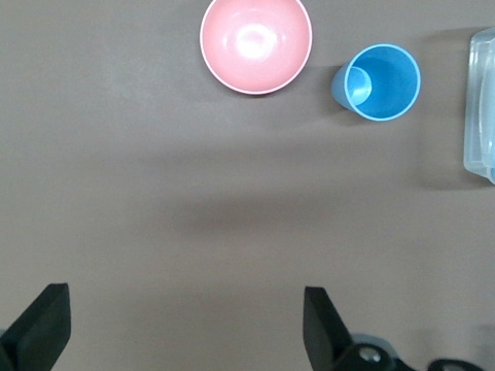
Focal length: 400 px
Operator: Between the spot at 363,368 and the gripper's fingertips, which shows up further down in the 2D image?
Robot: the spot at 363,368
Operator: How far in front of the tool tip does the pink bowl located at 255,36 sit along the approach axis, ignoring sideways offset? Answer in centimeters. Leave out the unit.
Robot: 37.6
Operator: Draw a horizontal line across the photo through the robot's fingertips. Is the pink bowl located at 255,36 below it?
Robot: no
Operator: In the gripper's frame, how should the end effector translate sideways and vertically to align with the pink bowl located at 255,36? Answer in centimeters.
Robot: 6.5 right, 16.5 up
